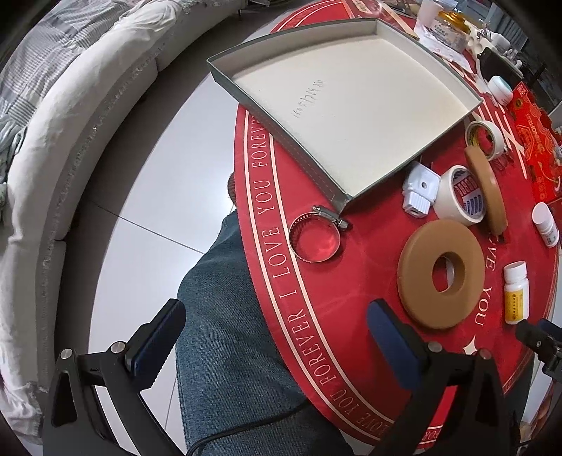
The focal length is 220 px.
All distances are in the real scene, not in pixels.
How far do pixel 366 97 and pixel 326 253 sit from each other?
16.7 centimetres

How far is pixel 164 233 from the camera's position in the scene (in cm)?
62.6

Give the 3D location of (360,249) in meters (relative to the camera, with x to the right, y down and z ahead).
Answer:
(0.063, 0.008, 0.151)

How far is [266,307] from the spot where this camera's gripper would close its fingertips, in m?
0.023

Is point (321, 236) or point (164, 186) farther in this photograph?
point (164, 186)

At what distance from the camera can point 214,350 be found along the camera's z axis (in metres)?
0.144

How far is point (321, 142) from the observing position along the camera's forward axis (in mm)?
165

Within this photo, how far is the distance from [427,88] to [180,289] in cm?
38.0

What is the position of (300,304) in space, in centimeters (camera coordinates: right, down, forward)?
(1.7, 4.6, 14.7)

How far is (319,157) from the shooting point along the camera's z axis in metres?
0.163

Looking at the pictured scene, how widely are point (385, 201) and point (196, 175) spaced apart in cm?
63.6

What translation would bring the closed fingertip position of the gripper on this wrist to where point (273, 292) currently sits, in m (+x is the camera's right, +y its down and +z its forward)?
(-0.001, 0.003, 0.020)

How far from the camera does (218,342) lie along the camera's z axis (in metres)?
0.147

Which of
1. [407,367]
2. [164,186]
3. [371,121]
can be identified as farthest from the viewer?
[164,186]

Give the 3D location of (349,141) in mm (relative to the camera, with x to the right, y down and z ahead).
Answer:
(63, -84, 164)

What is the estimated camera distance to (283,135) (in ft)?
0.469

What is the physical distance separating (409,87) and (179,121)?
81.4cm

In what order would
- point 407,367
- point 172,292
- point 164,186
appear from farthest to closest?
point 164,186 > point 172,292 > point 407,367

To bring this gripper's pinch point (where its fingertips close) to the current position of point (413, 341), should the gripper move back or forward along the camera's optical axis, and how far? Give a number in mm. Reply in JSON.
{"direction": "back", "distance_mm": 63}

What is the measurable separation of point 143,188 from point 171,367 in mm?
628

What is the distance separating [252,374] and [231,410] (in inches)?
1.35

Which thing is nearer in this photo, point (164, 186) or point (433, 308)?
point (433, 308)

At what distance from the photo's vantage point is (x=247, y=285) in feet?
0.601

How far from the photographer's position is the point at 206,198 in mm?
638

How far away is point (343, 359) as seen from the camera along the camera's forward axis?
0.137m

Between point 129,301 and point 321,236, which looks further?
point 129,301

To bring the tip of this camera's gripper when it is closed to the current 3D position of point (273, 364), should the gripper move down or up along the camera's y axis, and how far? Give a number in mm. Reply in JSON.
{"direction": "down", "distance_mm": 59}
